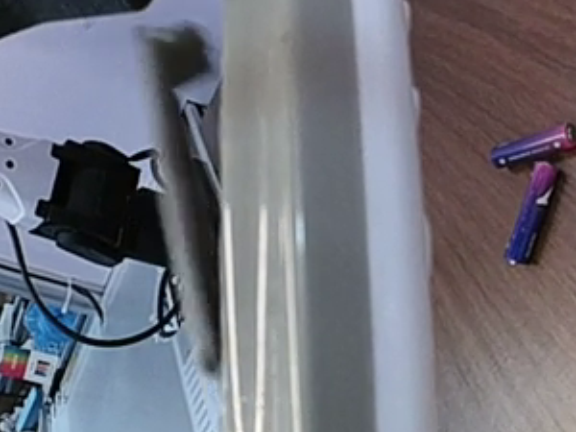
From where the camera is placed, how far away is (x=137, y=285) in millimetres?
708

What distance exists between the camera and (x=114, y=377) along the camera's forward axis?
0.701m

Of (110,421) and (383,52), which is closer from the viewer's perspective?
(383,52)

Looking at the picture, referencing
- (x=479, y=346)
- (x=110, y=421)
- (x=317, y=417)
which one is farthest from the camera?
(x=110, y=421)

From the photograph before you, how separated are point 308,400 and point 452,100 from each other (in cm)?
29.6

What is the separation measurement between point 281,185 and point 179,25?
2.119ft

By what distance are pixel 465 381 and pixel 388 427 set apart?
23.5 cm

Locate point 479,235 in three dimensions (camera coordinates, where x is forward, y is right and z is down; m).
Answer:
(0.289, 0.087, 0.010)

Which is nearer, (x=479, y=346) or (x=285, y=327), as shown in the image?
(x=285, y=327)

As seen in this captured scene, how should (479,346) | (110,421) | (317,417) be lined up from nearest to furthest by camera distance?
1. (317,417)
2. (479,346)
3. (110,421)

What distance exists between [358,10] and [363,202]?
19 millimetres

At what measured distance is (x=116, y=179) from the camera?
0.504m

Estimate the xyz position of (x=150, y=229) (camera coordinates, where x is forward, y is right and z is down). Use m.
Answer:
(0.527, -0.112, 0.012)

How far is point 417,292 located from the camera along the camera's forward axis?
0.058 m

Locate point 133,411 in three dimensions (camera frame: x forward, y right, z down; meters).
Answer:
(0.619, -0.152, 0.197)

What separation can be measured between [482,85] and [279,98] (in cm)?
27.1

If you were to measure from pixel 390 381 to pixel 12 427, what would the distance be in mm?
2067

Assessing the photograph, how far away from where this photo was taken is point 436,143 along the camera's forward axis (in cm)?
33.2

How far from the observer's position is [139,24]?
2.164 feet

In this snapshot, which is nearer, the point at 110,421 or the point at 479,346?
the point at 479,346

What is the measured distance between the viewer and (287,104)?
6.0 centimetres

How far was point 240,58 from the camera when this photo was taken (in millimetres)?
75

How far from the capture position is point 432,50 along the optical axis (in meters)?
0.353
